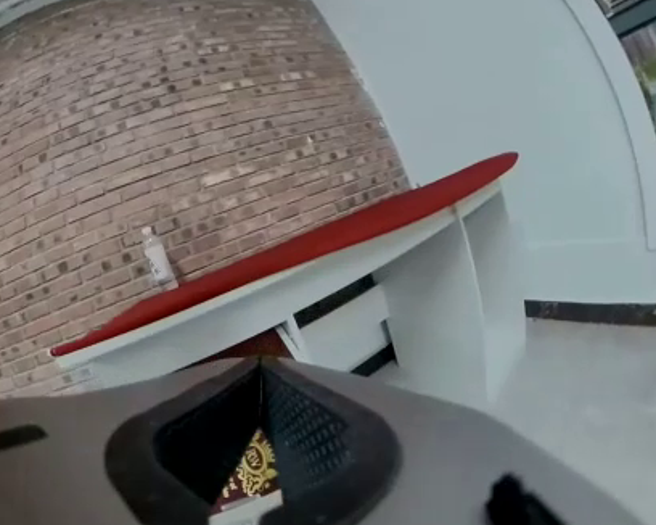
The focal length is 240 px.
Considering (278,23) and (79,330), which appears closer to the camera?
(79,330)

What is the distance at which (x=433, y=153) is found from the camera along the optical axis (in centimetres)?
116.0

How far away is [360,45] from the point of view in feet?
3.608

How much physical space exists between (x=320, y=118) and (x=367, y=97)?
388 millimetres

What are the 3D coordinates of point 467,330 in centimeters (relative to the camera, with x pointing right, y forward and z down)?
(43.4, 73.7, 21.1)

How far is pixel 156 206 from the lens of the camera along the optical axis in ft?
2.404

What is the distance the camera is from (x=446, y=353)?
846 millimetres

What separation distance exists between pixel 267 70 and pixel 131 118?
0.691 metres

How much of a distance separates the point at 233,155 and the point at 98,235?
62.8 cm

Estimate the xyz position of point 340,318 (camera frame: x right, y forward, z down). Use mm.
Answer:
(49, 929, 208)

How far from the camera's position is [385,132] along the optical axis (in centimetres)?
128.4

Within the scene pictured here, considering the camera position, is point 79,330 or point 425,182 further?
point 425,182

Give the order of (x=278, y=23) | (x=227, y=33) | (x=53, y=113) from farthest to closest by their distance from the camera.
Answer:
(x=278, y=23), (x=227, y=33), (x=53, y=113)

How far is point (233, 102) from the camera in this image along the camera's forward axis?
0.874m

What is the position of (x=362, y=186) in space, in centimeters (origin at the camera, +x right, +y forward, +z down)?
(17.9, 118.8, -37.2)

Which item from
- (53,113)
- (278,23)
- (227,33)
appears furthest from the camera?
(278,23)

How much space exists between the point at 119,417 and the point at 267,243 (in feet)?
3.067

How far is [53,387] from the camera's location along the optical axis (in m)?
0.514

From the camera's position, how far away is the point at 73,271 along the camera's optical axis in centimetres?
57.4

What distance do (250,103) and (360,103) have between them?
635 millimetres

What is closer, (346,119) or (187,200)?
(187,200)

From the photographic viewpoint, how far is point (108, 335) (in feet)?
0.768

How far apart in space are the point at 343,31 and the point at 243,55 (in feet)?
2.189
